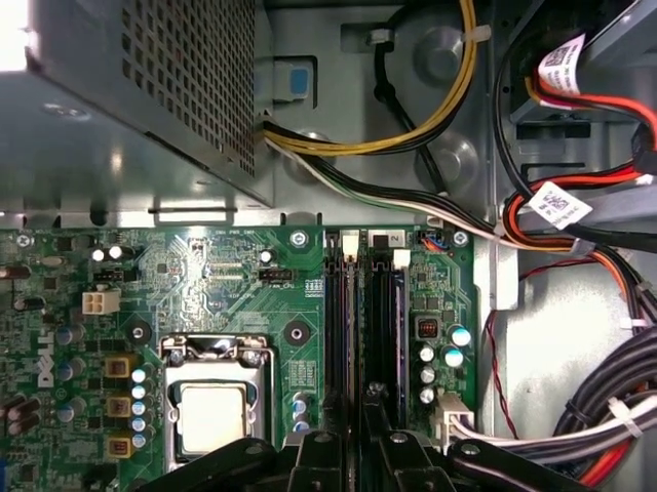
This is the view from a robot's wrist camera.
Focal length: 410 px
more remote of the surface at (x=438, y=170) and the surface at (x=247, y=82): The surface at (x=438, y=170).
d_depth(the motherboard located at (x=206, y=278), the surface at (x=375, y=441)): 8.2 centimeters.
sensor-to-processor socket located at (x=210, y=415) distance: 18.2 centimeters.
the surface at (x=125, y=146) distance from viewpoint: 7.9 centimeters.
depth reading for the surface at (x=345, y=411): 14.0 centimeters.
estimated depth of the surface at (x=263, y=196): 17.3 centimeters.
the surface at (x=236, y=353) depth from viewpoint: 18.5 centimeters.
